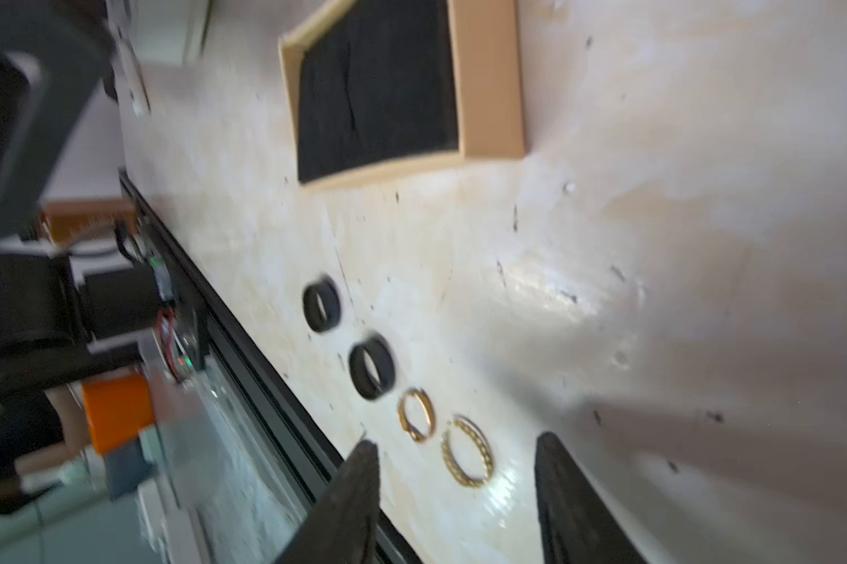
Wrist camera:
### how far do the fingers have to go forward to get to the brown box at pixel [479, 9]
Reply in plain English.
Ignoring sideways offset, the brown box at pixel [479, 9] is ahead of the fingertips along the approach axis by 3.5 cm.

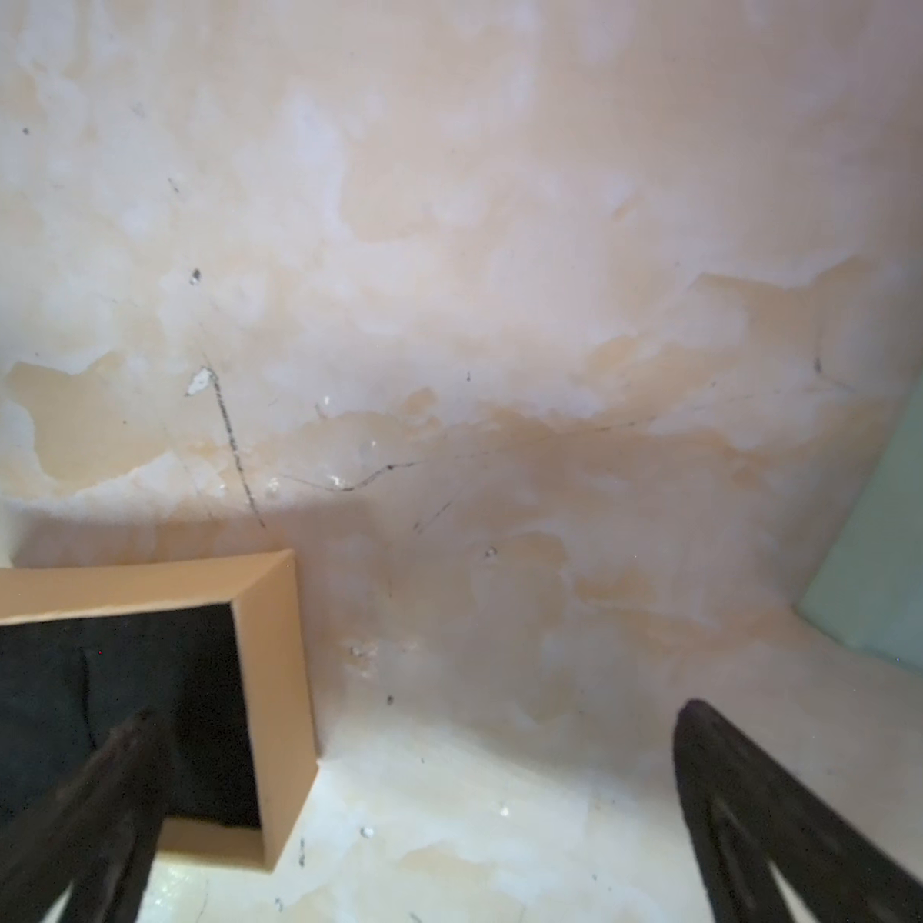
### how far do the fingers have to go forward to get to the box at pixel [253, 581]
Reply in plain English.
Ignoring sideways offset, the box at pixel [253, 581] is ahead of the fingertips along the approach axis by 1.5 cm.

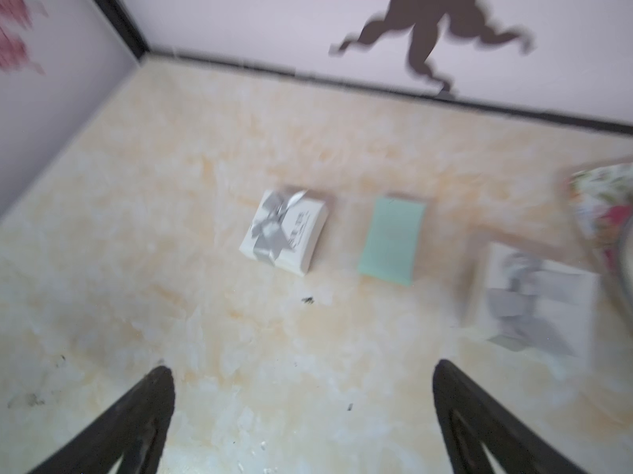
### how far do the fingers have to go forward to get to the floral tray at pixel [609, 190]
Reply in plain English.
Ignoring sideways offset, the floral tray at pixel [609, 190] is ahead of the fingertips along the approach axis by 19.2 cm.

